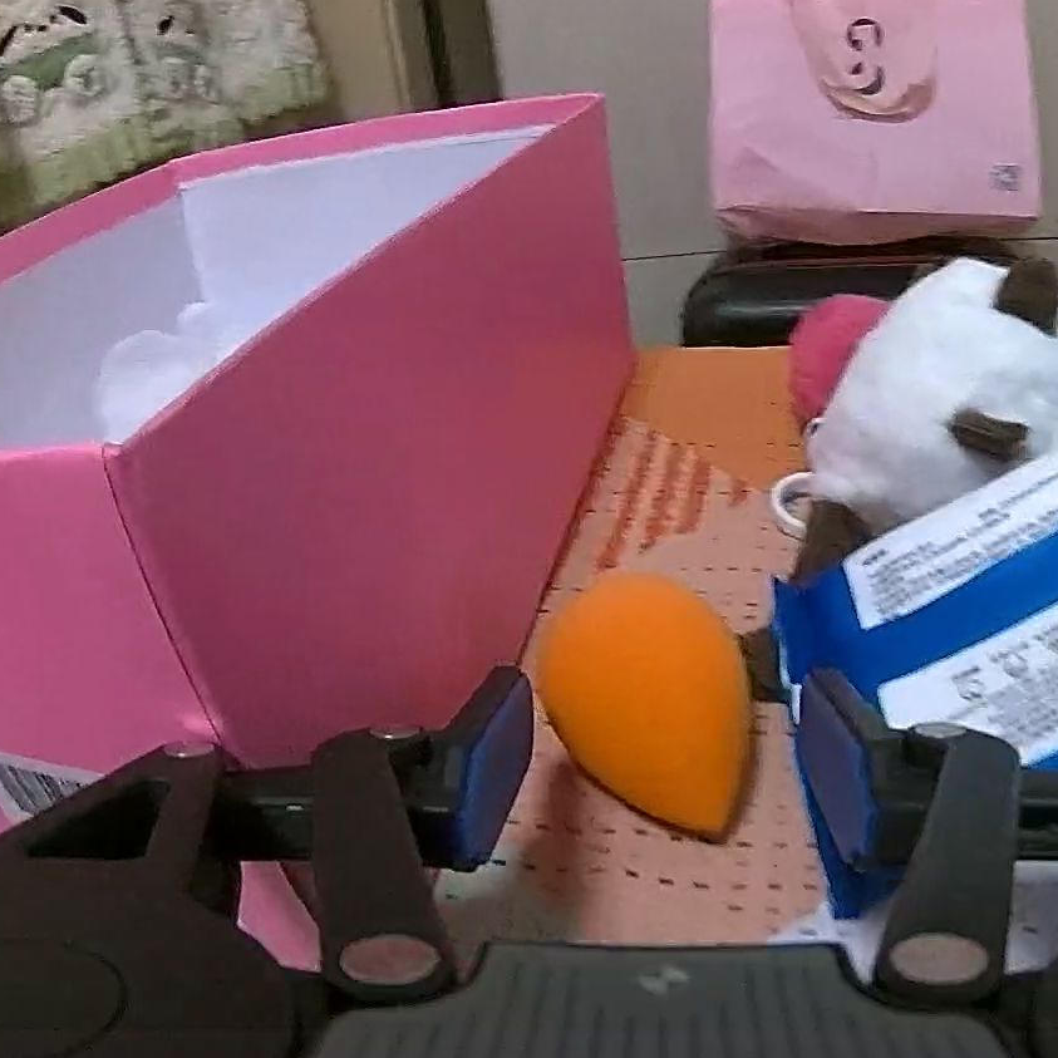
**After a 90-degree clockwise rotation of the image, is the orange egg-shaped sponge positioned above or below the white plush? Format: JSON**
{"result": "above"}

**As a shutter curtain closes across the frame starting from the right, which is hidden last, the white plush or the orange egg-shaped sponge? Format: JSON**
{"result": "the orange egg-shaped sponge"}

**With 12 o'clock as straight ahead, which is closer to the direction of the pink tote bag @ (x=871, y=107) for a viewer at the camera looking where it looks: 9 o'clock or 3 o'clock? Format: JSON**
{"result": "3 o'clock"}

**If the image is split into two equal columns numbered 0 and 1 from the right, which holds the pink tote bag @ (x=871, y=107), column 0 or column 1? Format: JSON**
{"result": "column 0"}

